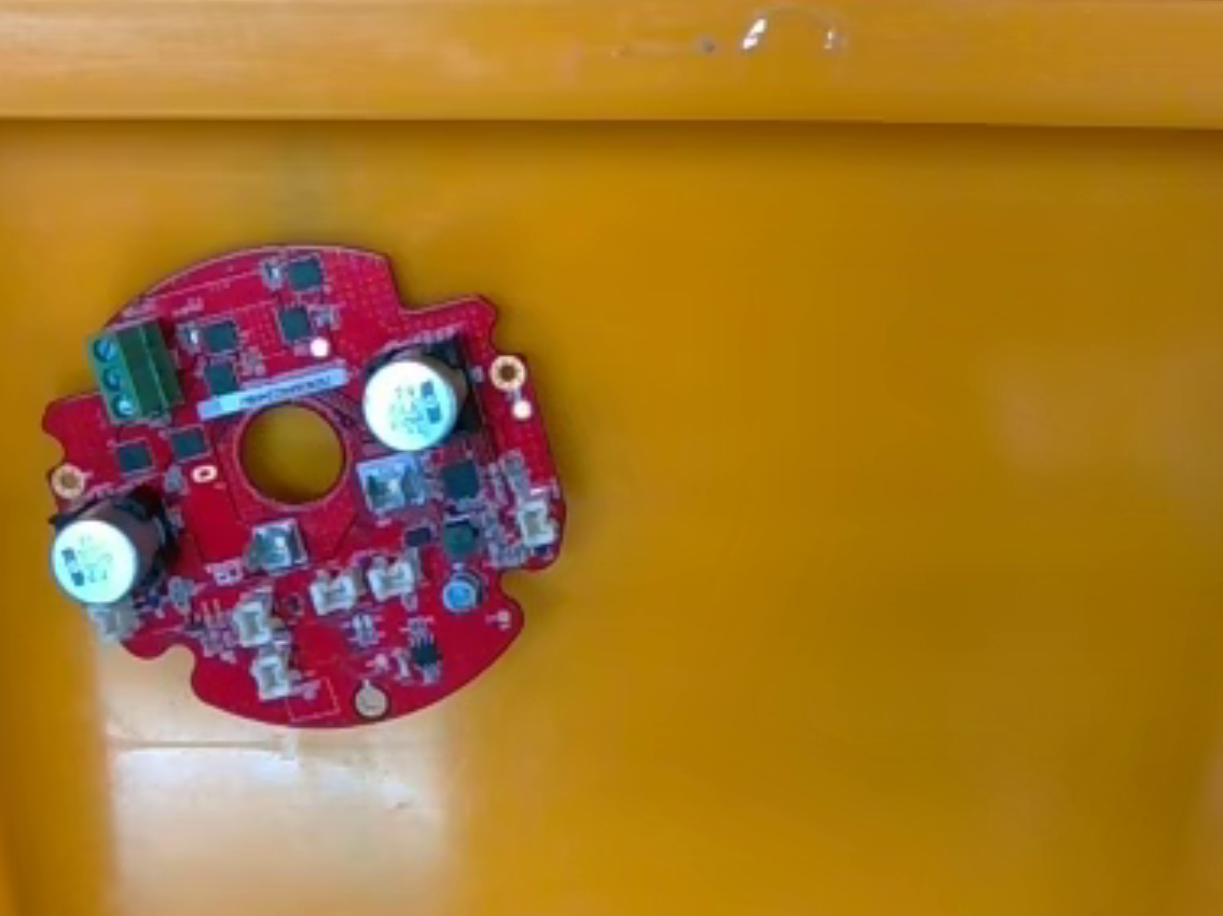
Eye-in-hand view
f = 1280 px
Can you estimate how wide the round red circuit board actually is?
About 0.092 meters

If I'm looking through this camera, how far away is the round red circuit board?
About 0.234 meters

